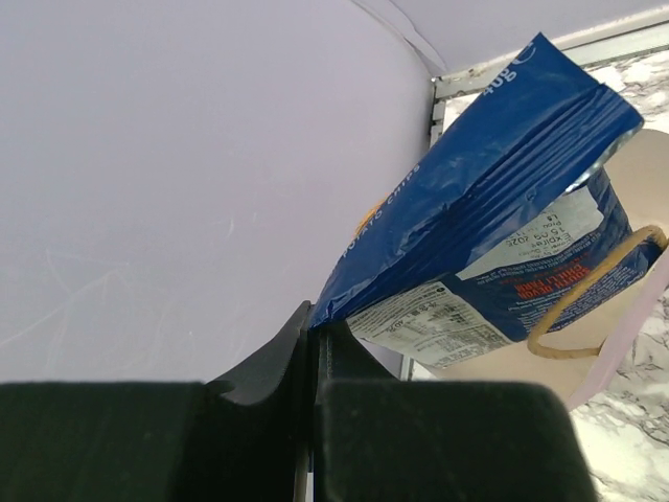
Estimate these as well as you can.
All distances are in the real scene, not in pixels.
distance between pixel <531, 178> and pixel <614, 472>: 36 cm
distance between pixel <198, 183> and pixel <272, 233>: 8 cm
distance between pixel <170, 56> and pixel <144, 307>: 18 cm
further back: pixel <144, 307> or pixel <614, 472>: pixel <614, 472>
